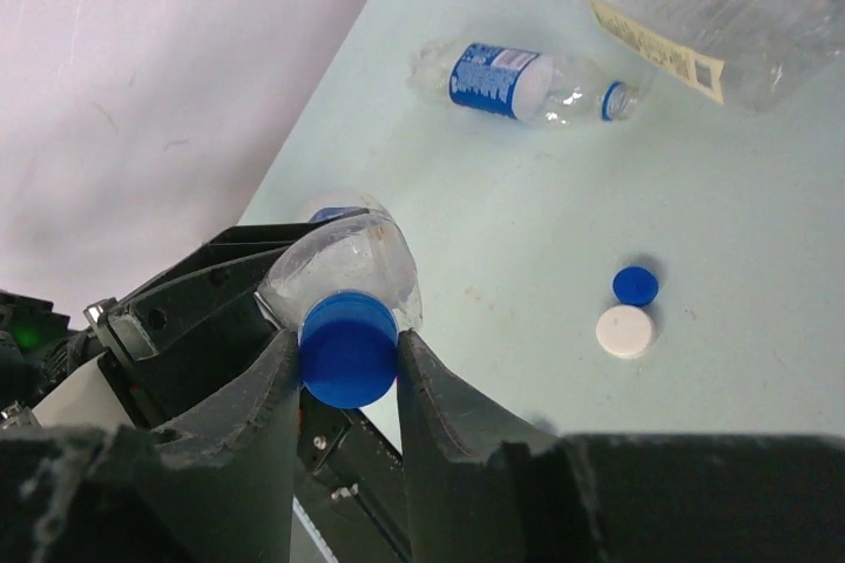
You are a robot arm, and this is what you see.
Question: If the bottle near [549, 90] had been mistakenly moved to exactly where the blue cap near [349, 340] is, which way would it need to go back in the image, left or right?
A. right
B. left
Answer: A

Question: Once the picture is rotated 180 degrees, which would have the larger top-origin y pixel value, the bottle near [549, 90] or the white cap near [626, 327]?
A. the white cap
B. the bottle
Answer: B

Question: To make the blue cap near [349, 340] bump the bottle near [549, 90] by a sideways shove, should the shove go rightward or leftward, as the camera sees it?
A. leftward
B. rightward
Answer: B

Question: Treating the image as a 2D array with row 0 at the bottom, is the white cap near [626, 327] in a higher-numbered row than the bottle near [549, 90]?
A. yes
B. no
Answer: B

